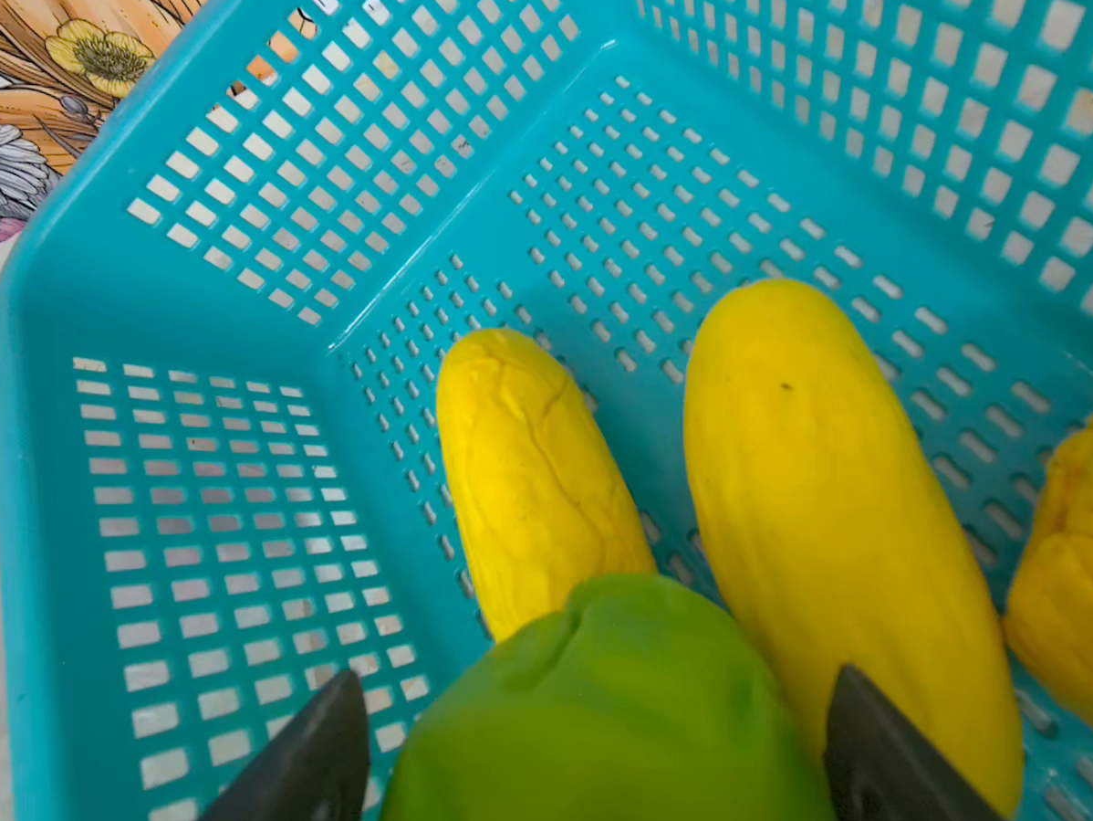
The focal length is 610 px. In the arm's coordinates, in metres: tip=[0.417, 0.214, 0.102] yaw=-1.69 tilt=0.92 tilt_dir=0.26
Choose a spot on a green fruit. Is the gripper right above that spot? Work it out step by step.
Green fruit: at (609, 742)
Spot straight below the gripper: (588, 706)
Error right in the picture ~ 0.008 m
Error up in the picture ~ -0.002 m
Picture right, in the arm's axes = (cos(yaw), sin(yaw)) = (cos(-1.69), sin(-1.69)) = (-0.119, -0.993)
Picture up, in the arm's axes = (-sin(yaw), cos(yaw)) = (0.993, -0.119)
Move = error right * picture right + error up * picture up = 0.008 * (-0.119, -0.993) + (-0.002) * (0.993, -0.119) = (-0.003, -0.008) m
New position = tip + move = (0.417, 0.214) + (-0.003, -0.008) = (0.414, 0.206) m
Length of the move = sqrt((-0.003)**2 + (-0.008)**2) = 0.009 m
Lined up (within 0.02 m)? 0.009 < 0.02, so yes
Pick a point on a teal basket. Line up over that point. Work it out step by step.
Teal basket: at (213, 484)
Spot straight below the gripper: (588, 706)
Error right in the picture ~ -0.150 m
Error up in the picture ~ 0.049 m
Picture right, in the arm's axes = (cos(yaw), sin(yaw)) = (cos(-1.69), sin(-1.69)) = (-0.119, -0.993)
Picture up, in the arm's axes = (-sin(yaw), cos(yaw)) = (0.993, -0.119)
Move = error right * picture right + error up * picture up = -0.150 * (-0.119, -0.993) + 0.049 * (0.993, -0.119) = (0.067, 0.143) m
New position = tip + move = (0.417, 0.214) + (0.067, 0.143) = (0.484, 0.357) m
Length of the move = sqrt(0.067**2 + 0.143**2) = 0.158 m
Lined up to begin with (within 0.02 m)? 0.158 >= 0.02, so no
